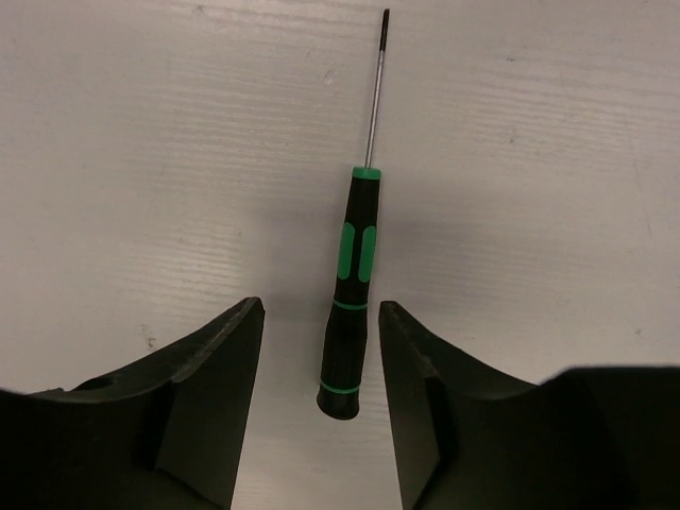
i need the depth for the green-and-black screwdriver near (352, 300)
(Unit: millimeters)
153mm
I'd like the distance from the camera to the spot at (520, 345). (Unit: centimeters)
17.4cm
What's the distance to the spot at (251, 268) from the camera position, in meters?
0.159m
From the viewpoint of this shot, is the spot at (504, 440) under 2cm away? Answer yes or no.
no
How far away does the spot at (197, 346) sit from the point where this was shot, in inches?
3.8in
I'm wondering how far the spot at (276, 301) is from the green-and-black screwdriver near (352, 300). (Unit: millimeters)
31mm
